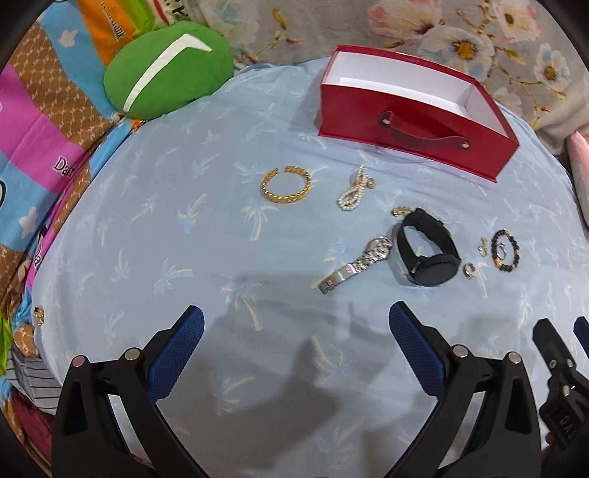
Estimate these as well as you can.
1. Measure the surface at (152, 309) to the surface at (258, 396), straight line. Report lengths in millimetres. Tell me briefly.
The distance from the surface at (152, 309) to the surface at (258, 396) is 140 millimetres.
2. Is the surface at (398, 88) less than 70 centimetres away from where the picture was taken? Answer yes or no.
Yes.
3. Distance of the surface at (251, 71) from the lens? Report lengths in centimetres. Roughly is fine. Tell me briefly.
The z-distance from the camera to the surface at (251, 71) is 50 centimetres.
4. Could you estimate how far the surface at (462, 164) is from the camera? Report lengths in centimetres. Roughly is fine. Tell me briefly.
The distance between the lens and the surface at (462, 164) is 28 centimetres.
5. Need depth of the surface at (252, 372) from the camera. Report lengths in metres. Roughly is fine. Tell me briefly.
Measured from the camera, the surface at (252, 372) is 0.17 metres away.
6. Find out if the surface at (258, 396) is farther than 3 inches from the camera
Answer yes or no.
Yes.
